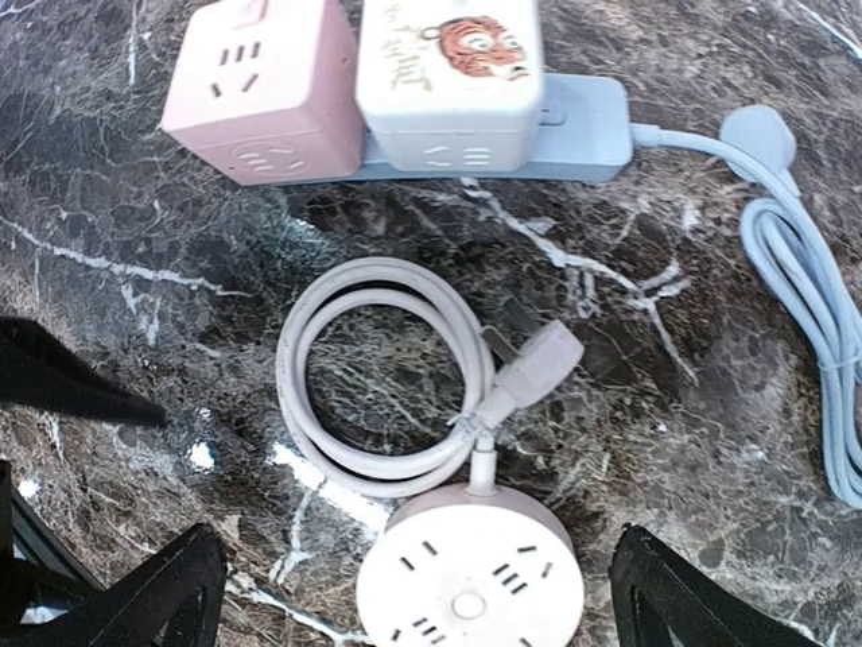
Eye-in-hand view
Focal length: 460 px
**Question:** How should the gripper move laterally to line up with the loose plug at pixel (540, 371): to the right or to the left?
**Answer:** Right

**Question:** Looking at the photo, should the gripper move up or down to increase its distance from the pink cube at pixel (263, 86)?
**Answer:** Down

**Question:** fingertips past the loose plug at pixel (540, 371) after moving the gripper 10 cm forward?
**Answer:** Yes

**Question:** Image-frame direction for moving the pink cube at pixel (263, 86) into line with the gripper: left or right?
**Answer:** Right

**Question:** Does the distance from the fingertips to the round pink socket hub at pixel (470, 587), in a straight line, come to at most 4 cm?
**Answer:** No

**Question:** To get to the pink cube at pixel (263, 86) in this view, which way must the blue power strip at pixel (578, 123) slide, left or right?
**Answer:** Left

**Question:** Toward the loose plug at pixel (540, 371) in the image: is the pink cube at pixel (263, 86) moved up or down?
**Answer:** Down

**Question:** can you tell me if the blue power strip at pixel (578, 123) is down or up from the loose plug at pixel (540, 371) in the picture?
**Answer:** Up

